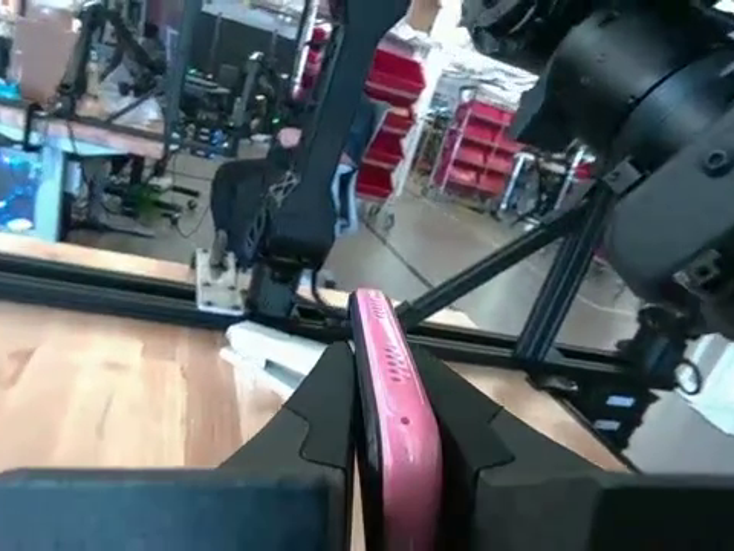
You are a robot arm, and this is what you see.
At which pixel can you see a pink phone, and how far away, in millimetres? (389, 381), 80 millimeters
